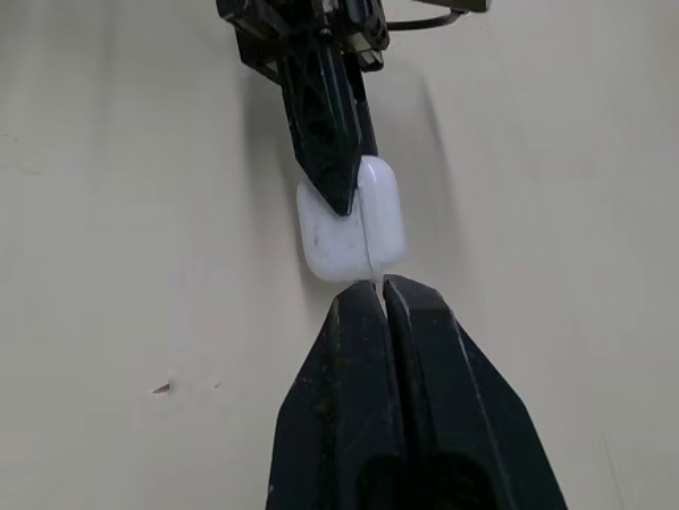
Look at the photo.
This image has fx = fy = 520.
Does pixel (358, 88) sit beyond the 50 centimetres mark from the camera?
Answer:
No
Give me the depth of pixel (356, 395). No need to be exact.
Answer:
Approximately 6 centimetres
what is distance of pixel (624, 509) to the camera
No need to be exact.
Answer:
Approximately 25 centimetres
